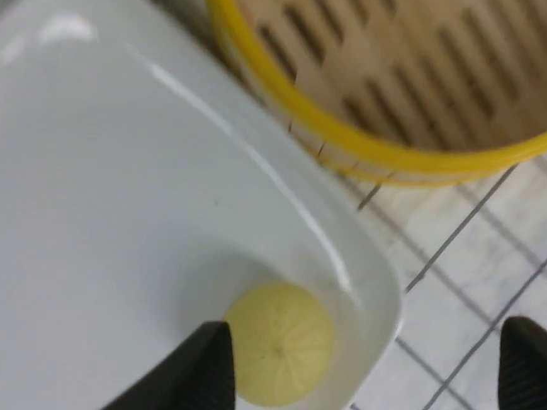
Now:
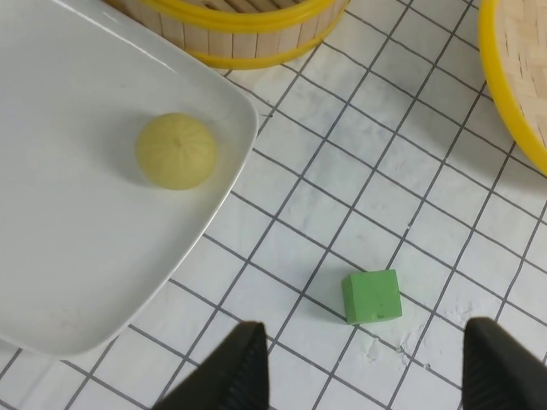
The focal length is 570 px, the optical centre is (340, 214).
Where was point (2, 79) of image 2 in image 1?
[36, 167]
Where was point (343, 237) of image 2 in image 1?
out of view
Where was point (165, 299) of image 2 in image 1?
out of view
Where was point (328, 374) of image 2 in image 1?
out of view
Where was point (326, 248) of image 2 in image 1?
out of view
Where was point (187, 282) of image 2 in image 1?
out of view
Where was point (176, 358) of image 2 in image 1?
out of view
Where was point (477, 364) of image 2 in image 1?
on the gripper
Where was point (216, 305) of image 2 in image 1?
out of view
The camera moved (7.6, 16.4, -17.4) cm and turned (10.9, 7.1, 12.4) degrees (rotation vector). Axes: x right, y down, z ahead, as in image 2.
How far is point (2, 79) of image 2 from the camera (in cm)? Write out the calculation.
In image 1: (36, 167)
Lens distortion: small
With the camera's turn undone = (36, 167) rotated by (-10.9, -7.1, -12.4) degrees = (-58, 357)
Shift in y = 357 - 79 = 278 px
Pixels from centre = 357 - 214 = 143 px
Depth = (focal length * move down - pixels from centre * move ahead) / shift = (570 * 16.4 - 143 * (-17.4)) / 278 = (9348 - (-2488.2)) / 278 = 11836.2 / 278 = 42.6 cm
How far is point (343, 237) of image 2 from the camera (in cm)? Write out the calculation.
In image 1: out of view, so can't triangulate
Estimated depth ≈ 45.4 cm
